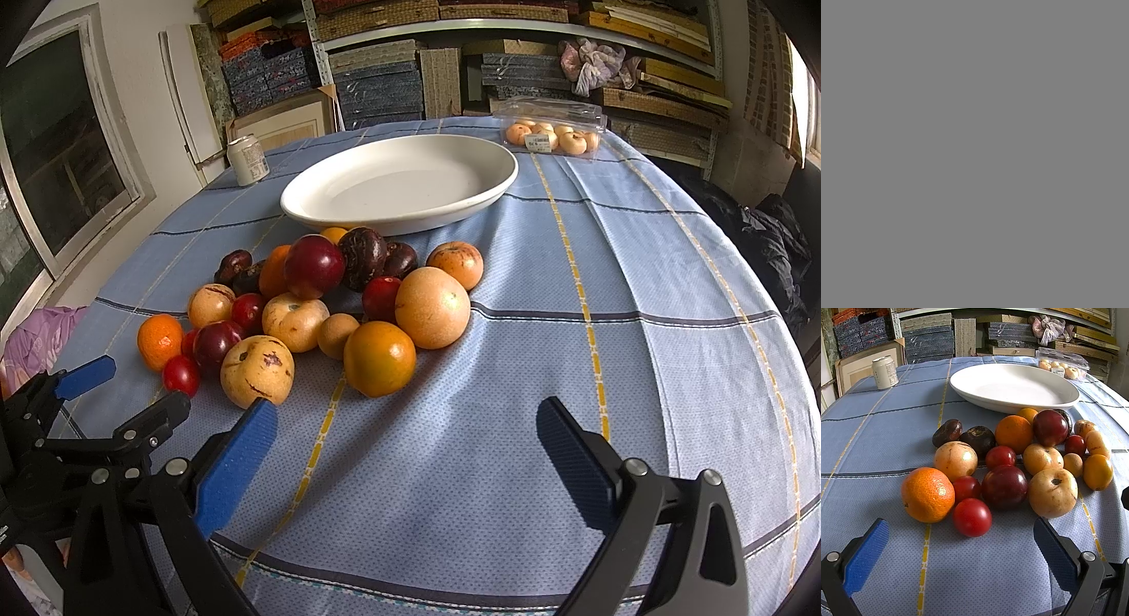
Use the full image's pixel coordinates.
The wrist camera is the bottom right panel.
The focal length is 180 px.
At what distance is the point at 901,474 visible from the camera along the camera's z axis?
0.196 metres

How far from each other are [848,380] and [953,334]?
3.069ft

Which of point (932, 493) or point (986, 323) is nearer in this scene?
point (932, 493)

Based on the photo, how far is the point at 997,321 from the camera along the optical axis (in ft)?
3.478

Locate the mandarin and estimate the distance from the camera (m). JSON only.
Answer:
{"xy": [928, 494], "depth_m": 0.127}

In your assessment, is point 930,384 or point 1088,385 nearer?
point 930,384

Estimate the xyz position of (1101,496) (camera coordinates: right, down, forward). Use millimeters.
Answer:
(146, 38, 164)

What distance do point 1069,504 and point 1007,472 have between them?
0.195 feet

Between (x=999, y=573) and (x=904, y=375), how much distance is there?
0.581 meters

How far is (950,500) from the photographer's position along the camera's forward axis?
5.45 inches

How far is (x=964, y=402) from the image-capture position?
319mm

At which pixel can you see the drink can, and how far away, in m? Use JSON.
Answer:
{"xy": [885, 372], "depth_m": 0.385}

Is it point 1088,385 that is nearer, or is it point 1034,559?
point 1034,559

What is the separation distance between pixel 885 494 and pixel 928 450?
0.263 ft

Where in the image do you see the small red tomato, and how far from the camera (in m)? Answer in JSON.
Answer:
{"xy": [972, 517], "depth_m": 0.130}

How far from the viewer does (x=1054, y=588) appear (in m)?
0.105

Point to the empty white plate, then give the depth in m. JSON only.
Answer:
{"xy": [1015, 387], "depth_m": 0.360}

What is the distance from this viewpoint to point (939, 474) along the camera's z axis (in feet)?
0.462

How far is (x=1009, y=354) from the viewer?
121.9cm

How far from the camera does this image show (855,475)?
194 millimetres

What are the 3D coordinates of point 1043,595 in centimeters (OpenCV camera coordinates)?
(5.5, 10.1, 10.2)
